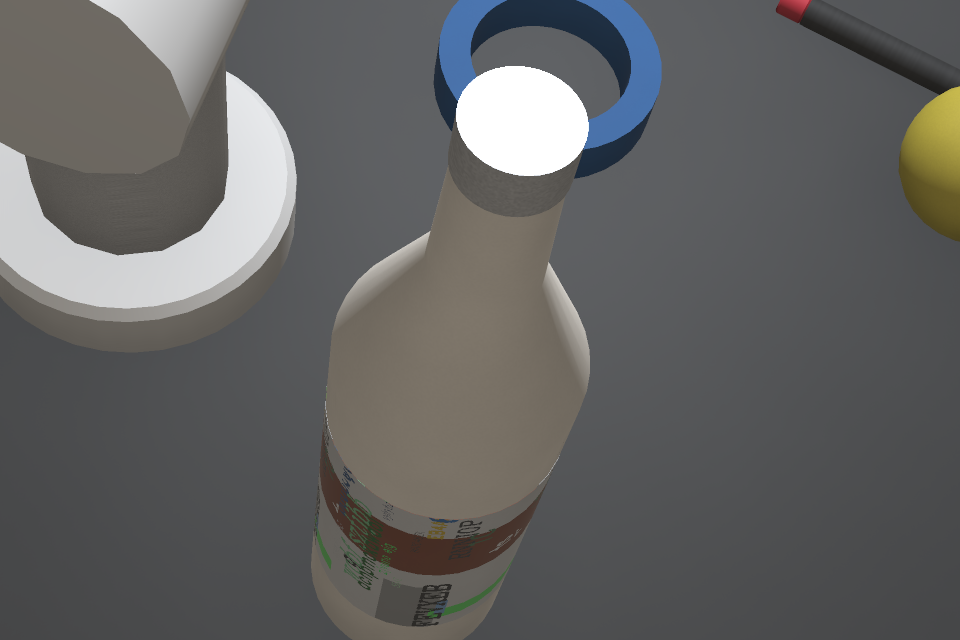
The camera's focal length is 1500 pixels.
(1) The bottle at [454, 378] closer than 940 millimeters to the lens? Yes or no?
Solution: yes
(2) Say whether the spot at [485, 526] is located less than 1000 millimeters from the camera that shot this. Yes or no?
Solution: yes
(3) Ranking the spot at [284, 203] and the spot at [472, 425] by distance from the camera, which comes out farther?
Solution: spot at [284, 203]
(4) How far does the camera sit from the spot at [340, 459]? Use millimeters.
Solution: 455
(5) quick q: the spot at [355, 464] farther from cam than the spot at [67, 338]? Yes or no?
Solution: no
(6) Can you tell how far the spot at [75, 82] is from the camera? Use millimeters.
Solution: 477
